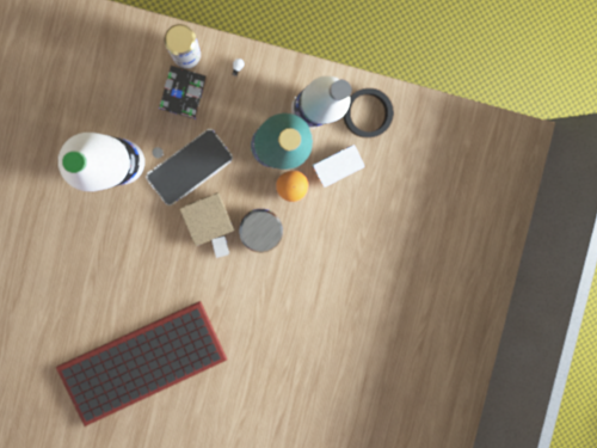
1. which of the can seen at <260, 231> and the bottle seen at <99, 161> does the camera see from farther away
the can
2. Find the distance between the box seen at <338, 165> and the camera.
103.9cm
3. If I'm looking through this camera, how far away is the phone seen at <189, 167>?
101.8cm
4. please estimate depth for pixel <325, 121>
86.2cm
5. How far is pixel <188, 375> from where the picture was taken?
106.2cm
